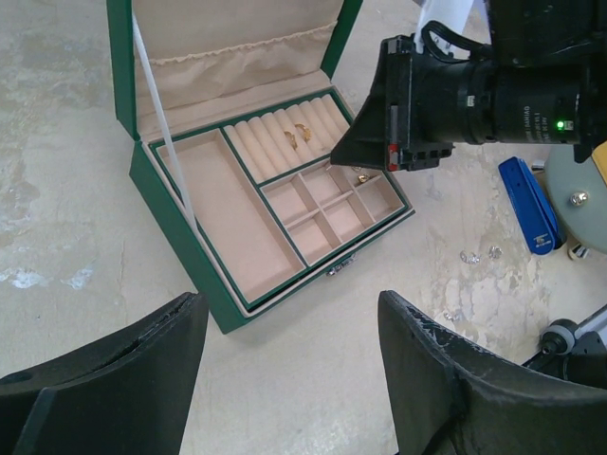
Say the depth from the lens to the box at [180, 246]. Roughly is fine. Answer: Around 35 cm.
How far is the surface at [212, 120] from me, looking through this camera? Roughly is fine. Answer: Around 37 cm.
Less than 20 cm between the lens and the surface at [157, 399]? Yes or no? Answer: Yes.
